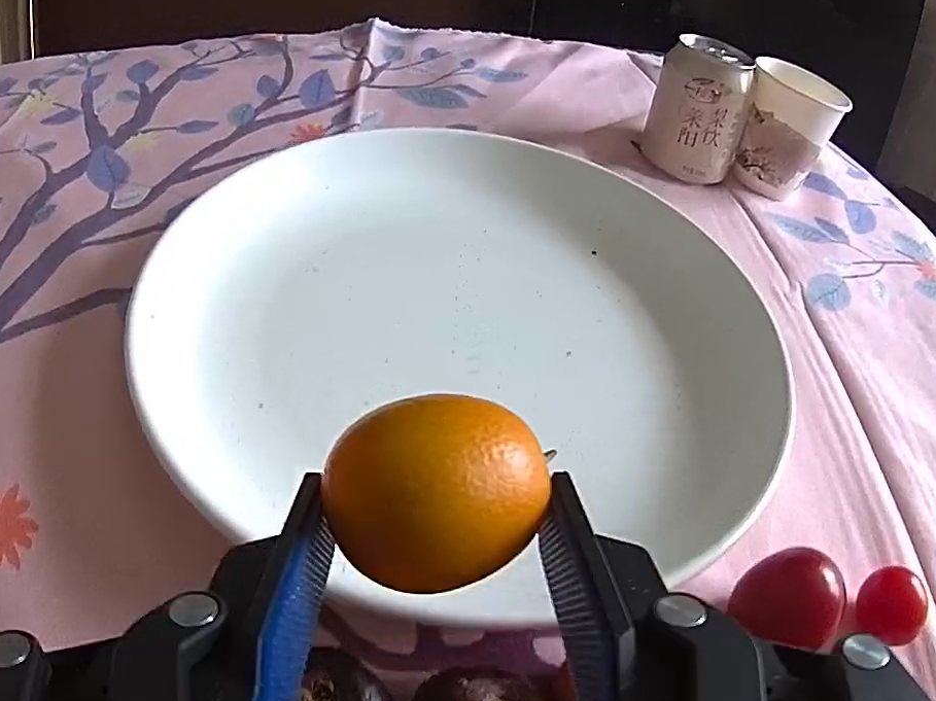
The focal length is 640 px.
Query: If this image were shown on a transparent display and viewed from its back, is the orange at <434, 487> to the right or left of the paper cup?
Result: right
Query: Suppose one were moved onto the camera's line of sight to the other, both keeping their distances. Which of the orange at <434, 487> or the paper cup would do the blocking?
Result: the orange
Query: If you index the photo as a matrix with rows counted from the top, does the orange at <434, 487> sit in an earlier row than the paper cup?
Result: no
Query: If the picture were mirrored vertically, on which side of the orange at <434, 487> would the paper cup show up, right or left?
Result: right
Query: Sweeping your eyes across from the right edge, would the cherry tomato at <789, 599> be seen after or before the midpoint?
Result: before
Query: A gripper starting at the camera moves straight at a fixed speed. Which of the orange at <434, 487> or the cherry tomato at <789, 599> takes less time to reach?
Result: the orange
